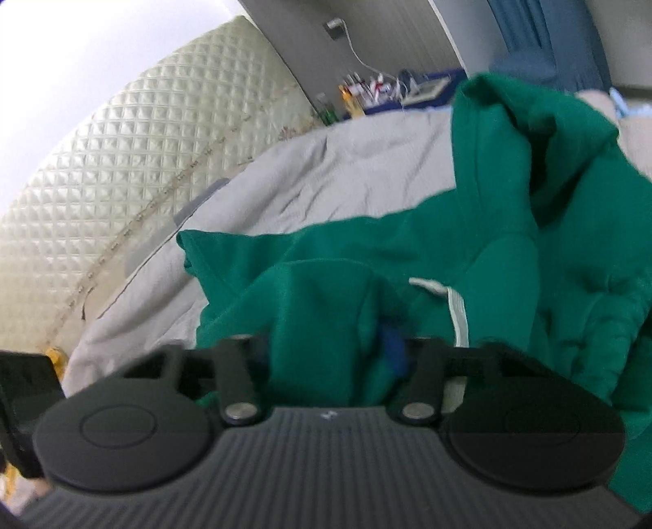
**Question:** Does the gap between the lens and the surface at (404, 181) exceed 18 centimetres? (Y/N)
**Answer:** Y

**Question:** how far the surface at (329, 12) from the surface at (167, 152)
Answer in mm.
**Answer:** 903 millimetres

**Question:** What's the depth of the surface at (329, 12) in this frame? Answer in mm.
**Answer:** 972 millimetres

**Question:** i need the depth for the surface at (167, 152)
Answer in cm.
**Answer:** 73.2 centimetres

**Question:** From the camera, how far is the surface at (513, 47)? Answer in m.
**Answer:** 1.114 metres

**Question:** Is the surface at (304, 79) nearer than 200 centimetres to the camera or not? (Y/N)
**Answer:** Y

